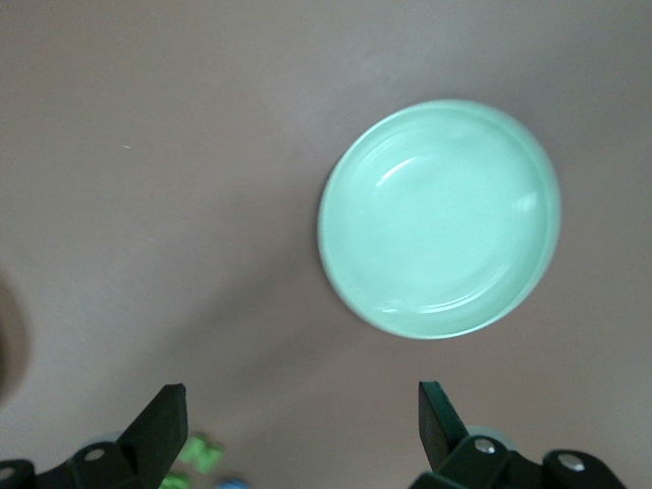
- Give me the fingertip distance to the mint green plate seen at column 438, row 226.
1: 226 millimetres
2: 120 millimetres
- 1
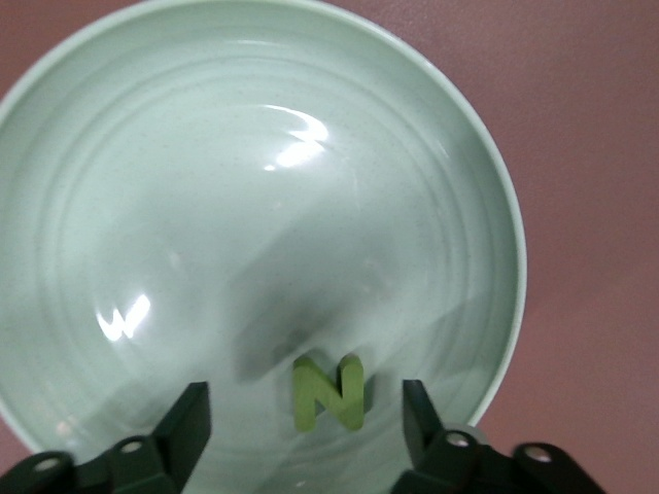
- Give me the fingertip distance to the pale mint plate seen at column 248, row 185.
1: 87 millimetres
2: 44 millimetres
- 1
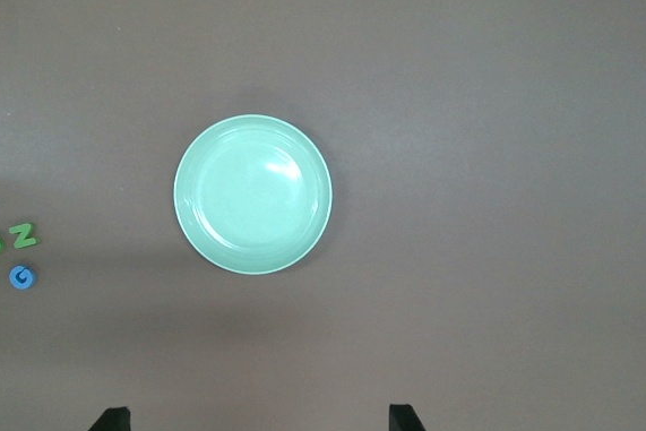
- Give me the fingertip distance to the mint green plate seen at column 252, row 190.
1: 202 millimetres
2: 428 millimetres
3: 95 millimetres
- 2
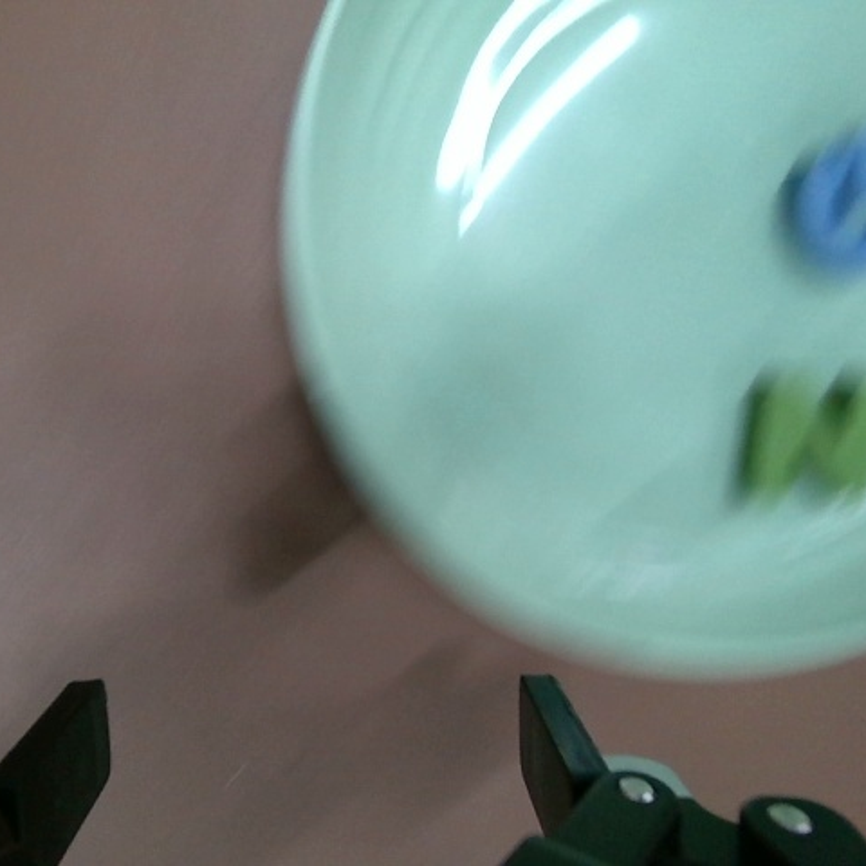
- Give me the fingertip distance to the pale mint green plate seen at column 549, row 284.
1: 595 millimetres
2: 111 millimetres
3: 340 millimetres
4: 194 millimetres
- 2
